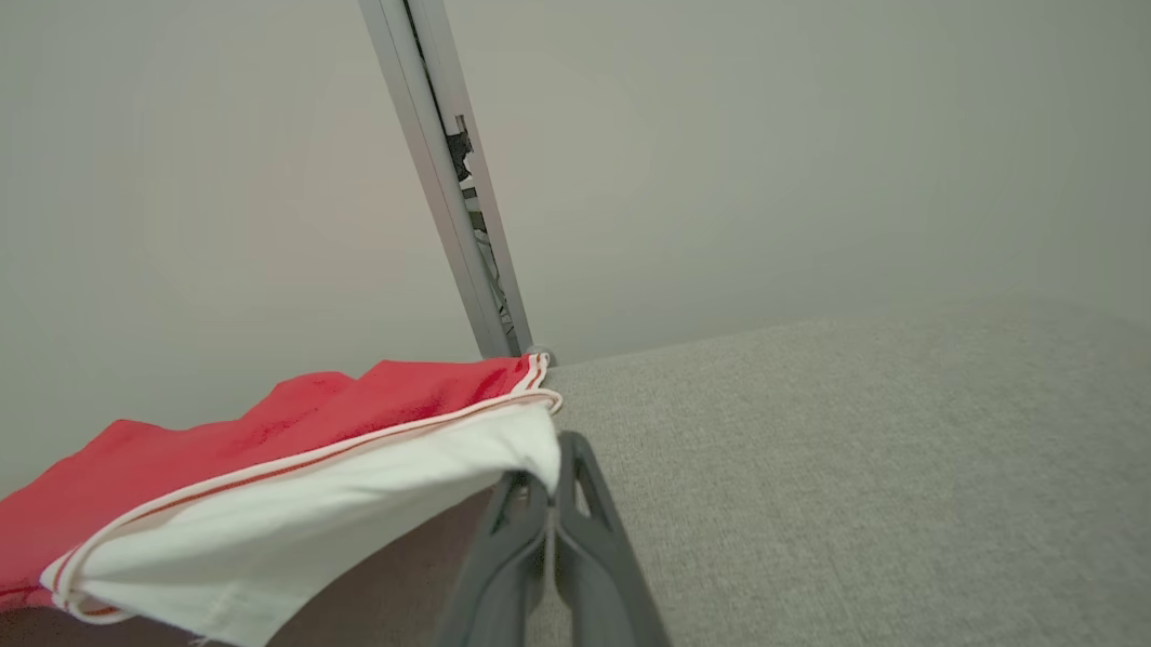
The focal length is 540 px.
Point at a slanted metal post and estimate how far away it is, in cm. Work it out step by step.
Position in the image: (442, 167)
Opposite edges: (416, 168), (482, 147)
Span in pixels = √((482 − 416)² + (168 − 147)²) = 69 px
Real span ≈ 7.0 cm
Distance from the camera = focal length × real span ÷ span in pixels = 540 × 7.0 ÷ 69 = 54.8 cm
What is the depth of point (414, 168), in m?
0.542
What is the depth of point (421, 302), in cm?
61.9
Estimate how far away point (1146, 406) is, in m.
0.215
